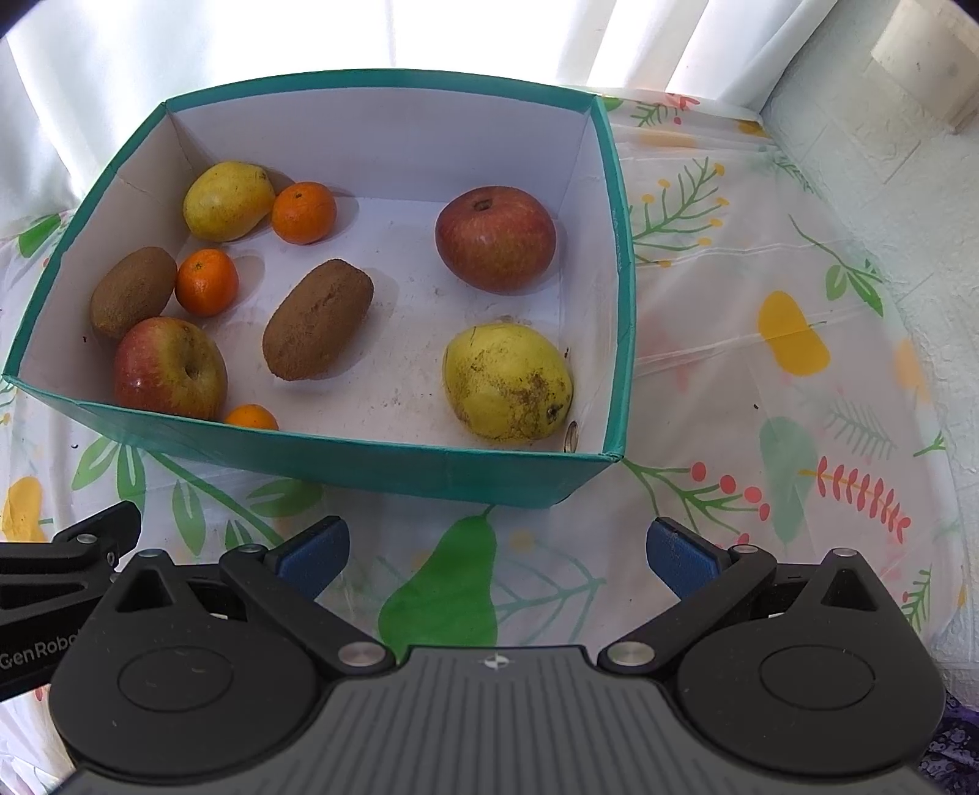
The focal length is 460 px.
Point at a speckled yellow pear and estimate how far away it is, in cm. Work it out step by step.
Position in the image: (508, 383)
Endpoints: (445, 393), (570, 373)
Size in pixels = sqrt((570 - 445)**2 + (393 - 373)**2) = 127 px
Actual size ~ 5.9 cm
Depth = focal length * actual size / size in pixels = 460 * 5.9 / 127 = 21.4 cm
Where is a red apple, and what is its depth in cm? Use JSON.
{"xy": [167, 367], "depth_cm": 17.6}
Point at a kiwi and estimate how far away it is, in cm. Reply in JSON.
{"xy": [317, 320], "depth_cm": 22.0}
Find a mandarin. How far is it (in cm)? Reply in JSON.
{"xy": [206, 283], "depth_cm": 22.7}
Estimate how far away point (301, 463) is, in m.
0.171
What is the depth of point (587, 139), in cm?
22.0
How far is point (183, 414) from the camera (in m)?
0.184
